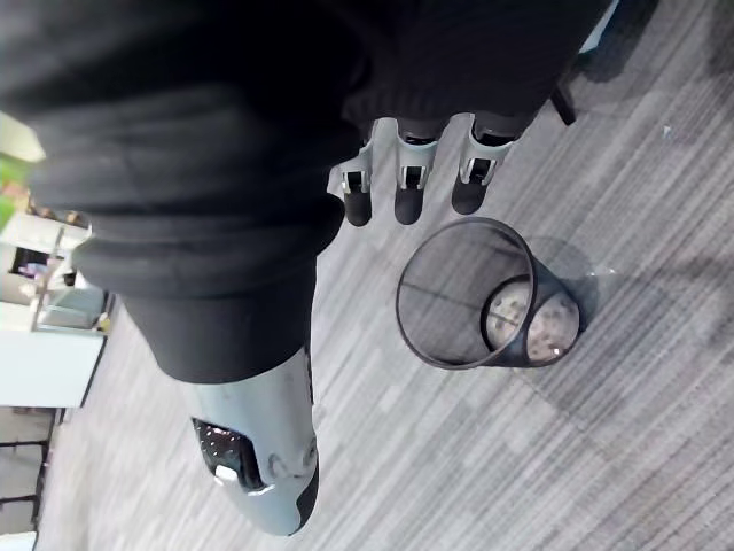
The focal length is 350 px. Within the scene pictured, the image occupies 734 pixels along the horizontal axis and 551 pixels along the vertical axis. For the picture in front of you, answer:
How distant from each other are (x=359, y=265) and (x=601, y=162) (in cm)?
64.2

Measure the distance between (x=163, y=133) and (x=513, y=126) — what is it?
10.7cm

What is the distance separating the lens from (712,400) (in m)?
0.451

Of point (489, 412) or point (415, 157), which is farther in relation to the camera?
point (489, 412)

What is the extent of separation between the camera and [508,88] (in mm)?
73

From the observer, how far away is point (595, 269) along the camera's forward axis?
0.592 meters

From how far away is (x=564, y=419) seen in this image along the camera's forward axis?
58.8 centimetres

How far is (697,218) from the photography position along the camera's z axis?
502 mm

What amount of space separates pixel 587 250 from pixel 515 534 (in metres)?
0.507

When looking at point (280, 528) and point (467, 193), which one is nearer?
point (280, 528)

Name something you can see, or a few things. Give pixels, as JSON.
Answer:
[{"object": "liner", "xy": [482, 301]}]

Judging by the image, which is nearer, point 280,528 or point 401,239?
point 280,528

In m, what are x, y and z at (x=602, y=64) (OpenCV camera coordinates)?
(0.456, -0.416, 0.638)

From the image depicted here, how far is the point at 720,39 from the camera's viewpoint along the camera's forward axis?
50.5 centimetres

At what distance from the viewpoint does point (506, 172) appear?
75.9cm

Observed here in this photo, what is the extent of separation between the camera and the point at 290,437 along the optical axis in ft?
0.256

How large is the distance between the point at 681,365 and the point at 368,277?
0.706 meters

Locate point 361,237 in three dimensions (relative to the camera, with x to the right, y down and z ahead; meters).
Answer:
(0.013, -0.164, 1.101)
